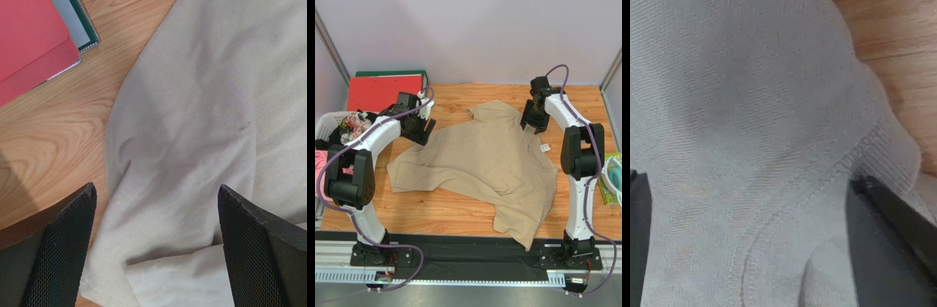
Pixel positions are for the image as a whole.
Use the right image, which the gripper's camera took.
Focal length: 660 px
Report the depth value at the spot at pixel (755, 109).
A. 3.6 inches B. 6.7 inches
B
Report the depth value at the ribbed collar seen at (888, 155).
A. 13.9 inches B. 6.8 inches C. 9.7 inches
B
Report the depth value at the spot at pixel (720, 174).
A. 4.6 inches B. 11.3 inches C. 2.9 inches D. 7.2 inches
D
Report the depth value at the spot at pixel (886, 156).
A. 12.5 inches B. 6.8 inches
B
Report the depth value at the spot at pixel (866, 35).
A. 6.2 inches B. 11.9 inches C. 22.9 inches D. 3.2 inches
A
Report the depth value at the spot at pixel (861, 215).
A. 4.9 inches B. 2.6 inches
A
